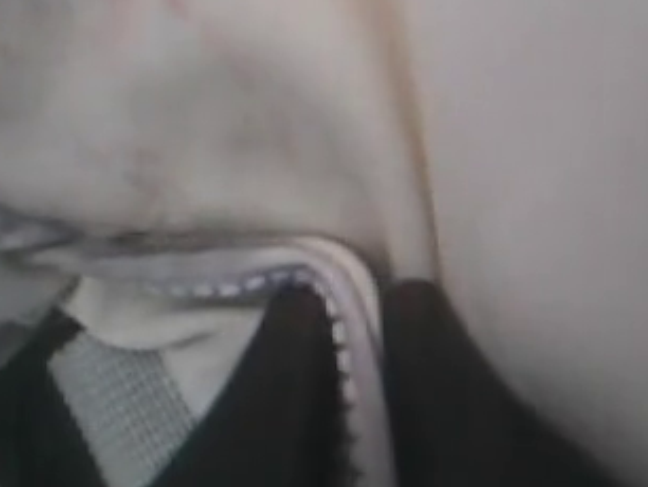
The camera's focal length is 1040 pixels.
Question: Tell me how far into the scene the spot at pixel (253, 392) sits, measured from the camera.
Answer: roughly 9.6 centimetres

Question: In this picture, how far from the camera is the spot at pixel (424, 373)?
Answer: roughly 9.7 centimetres

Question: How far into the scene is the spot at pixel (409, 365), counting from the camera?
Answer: roughly 10.0 centimetres

